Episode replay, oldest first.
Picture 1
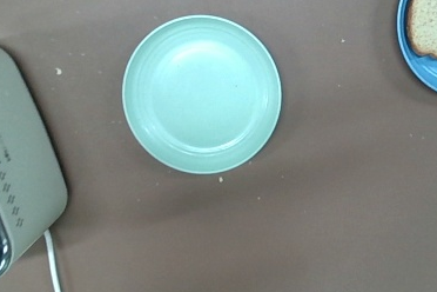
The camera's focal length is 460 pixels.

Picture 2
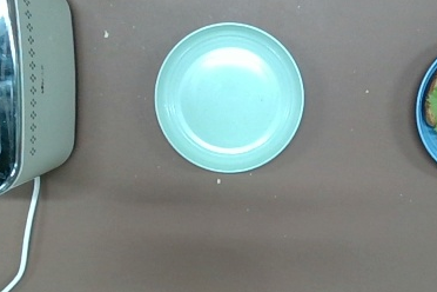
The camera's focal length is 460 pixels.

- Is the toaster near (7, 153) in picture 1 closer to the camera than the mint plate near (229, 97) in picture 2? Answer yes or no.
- Yes.
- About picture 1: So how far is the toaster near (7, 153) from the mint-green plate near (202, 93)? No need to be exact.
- 9 inches.
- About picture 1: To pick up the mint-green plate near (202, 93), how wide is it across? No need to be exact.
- 8 inches.
